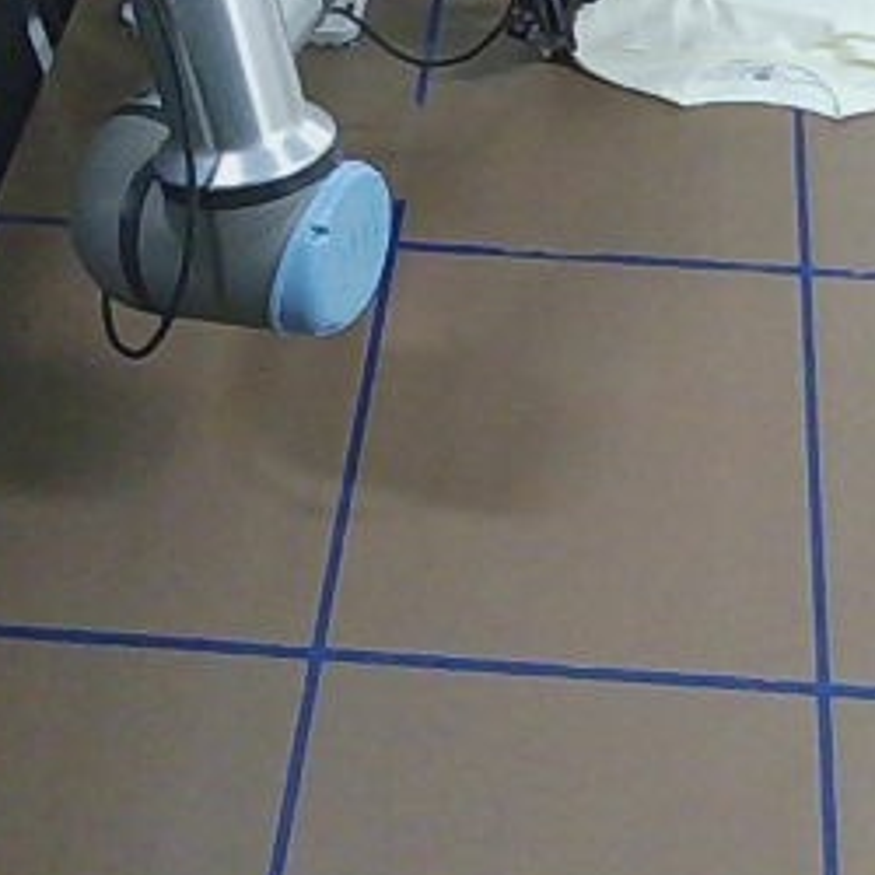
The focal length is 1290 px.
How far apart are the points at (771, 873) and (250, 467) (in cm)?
53.0
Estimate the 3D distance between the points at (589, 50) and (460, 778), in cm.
76.7
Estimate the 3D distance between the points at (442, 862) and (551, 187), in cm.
63.0
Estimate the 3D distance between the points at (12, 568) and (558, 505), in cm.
45.1
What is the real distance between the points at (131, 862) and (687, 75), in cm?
89.4
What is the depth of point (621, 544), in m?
1.069
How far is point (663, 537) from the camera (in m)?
1.078
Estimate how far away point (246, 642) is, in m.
1.024
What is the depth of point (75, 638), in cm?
102.4
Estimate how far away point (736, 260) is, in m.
1.240
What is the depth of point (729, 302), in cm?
121.6
